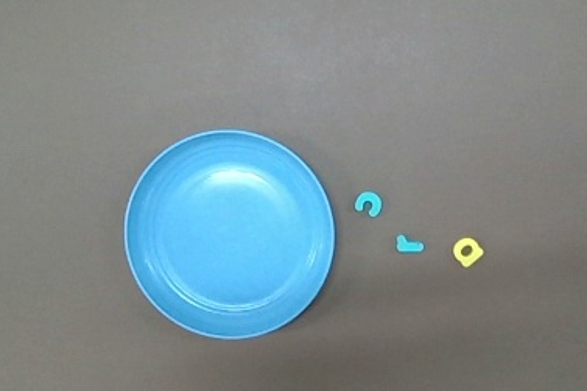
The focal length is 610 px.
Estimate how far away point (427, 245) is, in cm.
58.5
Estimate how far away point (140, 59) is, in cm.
57.5
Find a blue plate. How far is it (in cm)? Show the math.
Location: (229, 225)
Edge pixels: (125, 235), (333, 235)
Size in pixels = 333 − 125 = 208 px
Physical size ≈ 19.9 cm
Distance from the camera = focal length × physical size ÷ size in pixels = 610 × 19.9 ÷ 208 = 58.4 cm
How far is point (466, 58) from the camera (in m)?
0.566
